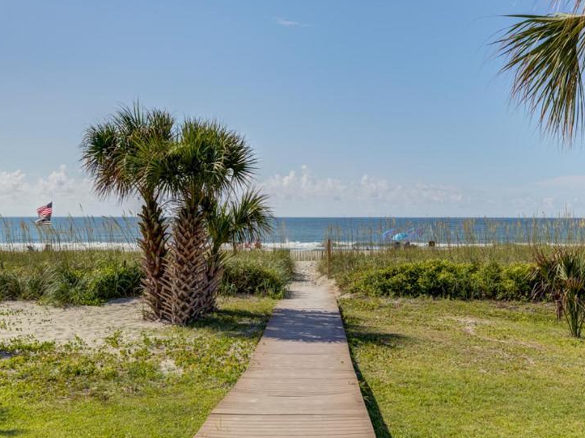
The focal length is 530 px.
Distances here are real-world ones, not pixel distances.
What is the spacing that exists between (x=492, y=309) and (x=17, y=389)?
448 inches

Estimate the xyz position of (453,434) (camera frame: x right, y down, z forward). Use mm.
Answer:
(1666, 2231, 5503)

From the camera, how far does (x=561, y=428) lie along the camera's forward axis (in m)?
5.71

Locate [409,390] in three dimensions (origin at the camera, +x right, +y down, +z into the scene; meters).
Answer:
(1.55, 2.28, 7.05)

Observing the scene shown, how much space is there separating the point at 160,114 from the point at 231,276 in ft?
19.1

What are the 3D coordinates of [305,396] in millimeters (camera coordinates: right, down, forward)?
(150, 2048, 6162)

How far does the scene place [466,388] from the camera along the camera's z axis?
7237 millimetres

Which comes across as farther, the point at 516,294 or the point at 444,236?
the point at 444,236

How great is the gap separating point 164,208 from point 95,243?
12.2 m

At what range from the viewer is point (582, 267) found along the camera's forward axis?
442 inches

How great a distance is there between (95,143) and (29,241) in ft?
31.7

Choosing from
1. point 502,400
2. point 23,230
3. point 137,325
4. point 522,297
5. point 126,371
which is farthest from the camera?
point 23,230

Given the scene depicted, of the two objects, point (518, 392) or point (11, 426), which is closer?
point (11, 426)

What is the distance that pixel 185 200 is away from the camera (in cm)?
1160

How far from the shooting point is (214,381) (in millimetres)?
7446

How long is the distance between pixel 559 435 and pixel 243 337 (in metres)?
6.06

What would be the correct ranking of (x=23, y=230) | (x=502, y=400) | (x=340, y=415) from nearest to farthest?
(x=340, y=415), (x=502, y=400), (x=23, y=230)

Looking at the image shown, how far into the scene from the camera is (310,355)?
329 inches

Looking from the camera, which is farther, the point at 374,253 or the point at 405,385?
the point at 374,253

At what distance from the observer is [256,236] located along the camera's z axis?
1353 centimetres

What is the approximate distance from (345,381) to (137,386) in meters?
2.79

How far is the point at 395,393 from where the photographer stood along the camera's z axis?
6.94 meters

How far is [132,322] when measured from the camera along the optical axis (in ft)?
39.5
